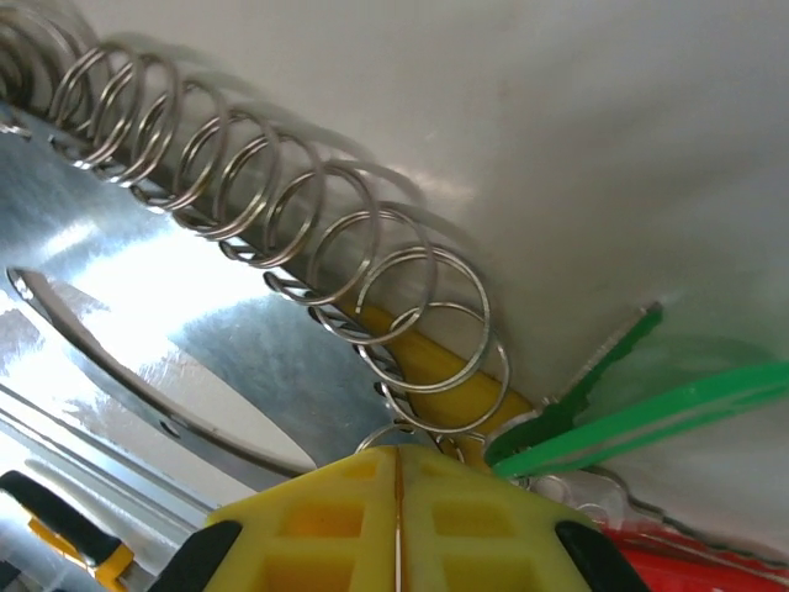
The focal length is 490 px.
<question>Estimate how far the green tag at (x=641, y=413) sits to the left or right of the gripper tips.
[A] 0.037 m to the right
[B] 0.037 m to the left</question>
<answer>A</answer>
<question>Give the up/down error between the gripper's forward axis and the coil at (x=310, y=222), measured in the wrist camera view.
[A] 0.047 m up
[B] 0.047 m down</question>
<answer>A</answer>
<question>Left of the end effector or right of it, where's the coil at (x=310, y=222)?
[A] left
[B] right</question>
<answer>A</answer>
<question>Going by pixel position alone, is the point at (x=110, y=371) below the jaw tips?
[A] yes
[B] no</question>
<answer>B</answer>
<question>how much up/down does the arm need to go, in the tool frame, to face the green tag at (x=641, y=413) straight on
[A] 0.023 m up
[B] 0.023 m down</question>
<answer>A</answer>
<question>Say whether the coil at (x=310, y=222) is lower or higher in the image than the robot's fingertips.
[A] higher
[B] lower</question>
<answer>A</answer>
